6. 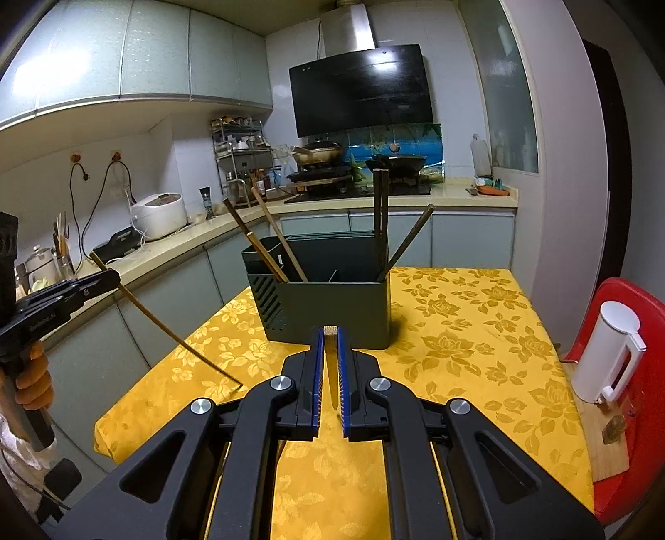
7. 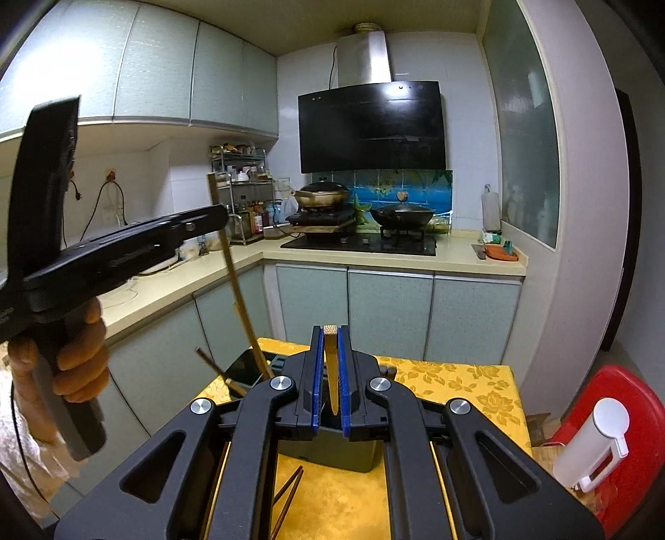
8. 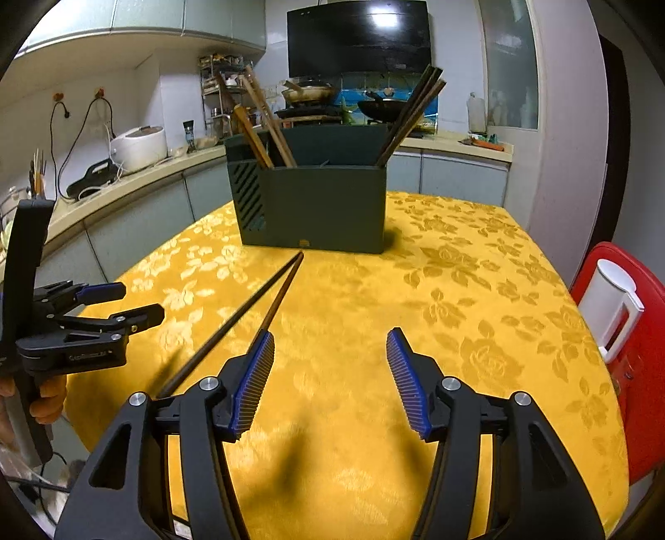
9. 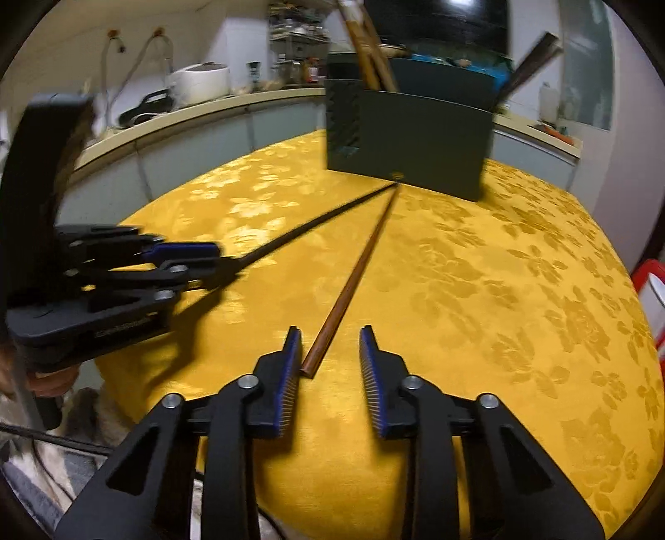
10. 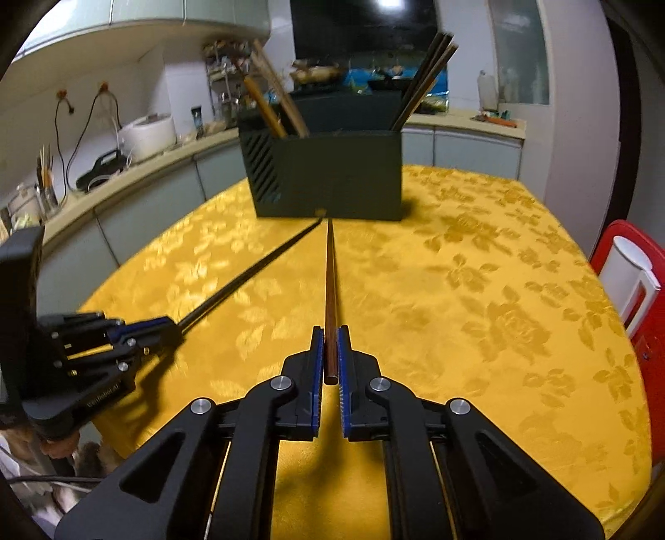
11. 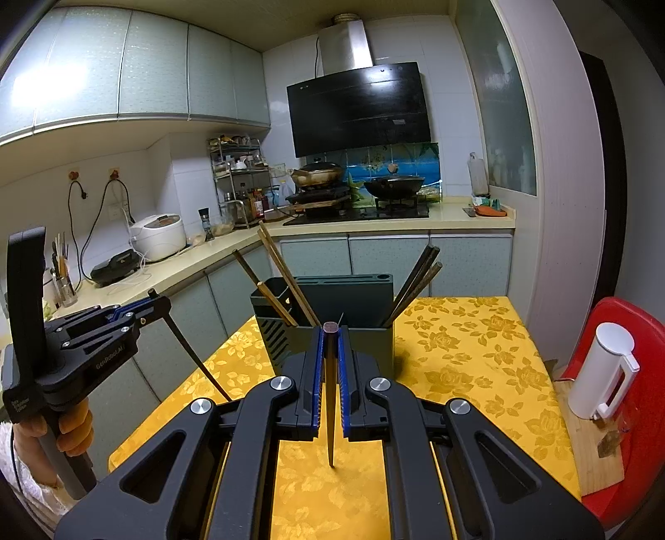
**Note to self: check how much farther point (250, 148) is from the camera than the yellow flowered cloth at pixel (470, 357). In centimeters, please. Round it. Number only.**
114

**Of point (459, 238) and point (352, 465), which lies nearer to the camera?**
point (352, 465)

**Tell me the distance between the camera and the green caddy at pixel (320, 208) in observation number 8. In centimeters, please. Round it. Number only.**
31

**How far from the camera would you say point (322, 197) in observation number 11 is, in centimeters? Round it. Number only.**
127

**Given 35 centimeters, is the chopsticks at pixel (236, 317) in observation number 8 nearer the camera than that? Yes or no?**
Yes.

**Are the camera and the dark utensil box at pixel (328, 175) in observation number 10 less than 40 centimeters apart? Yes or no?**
Yes.

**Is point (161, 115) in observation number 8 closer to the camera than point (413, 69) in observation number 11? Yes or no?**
Yes.

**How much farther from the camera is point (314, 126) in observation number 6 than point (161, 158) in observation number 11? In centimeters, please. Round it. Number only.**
30

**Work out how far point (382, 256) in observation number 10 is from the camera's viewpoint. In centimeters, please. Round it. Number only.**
26

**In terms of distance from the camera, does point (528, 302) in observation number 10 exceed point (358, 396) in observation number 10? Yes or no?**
Yes.

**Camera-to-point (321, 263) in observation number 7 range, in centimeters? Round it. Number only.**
113

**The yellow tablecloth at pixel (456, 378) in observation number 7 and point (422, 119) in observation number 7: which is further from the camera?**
point (422, 119) in observation number 7

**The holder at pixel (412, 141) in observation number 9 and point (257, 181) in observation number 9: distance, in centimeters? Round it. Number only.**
20

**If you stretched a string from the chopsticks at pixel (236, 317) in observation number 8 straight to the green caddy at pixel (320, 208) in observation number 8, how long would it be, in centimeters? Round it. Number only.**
16

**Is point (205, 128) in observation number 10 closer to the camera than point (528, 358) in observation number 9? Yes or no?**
No.

